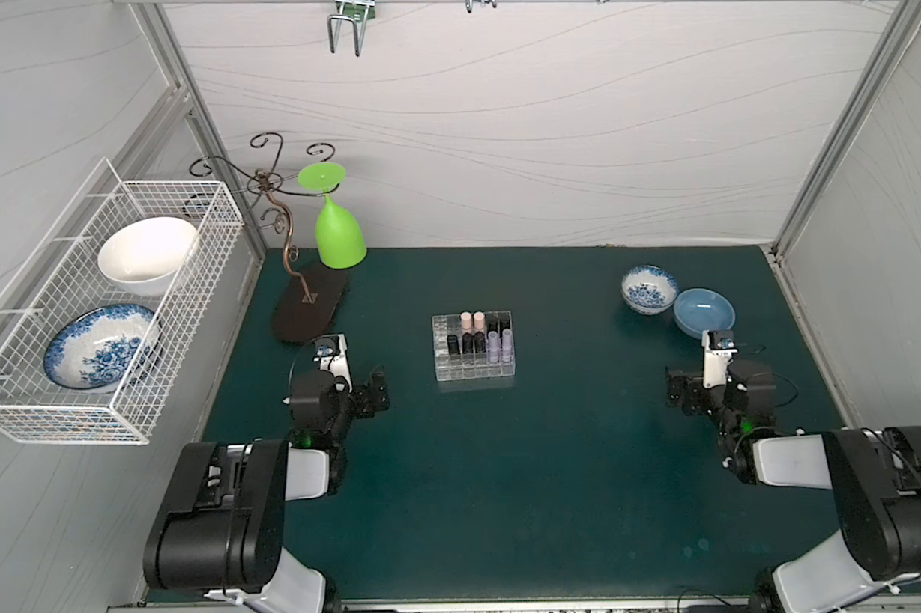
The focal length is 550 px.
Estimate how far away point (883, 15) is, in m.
0.903
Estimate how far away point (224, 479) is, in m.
0.521
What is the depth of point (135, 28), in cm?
85.5
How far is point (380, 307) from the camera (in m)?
1.147
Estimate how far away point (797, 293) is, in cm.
123.2
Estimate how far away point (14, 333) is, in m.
0.594
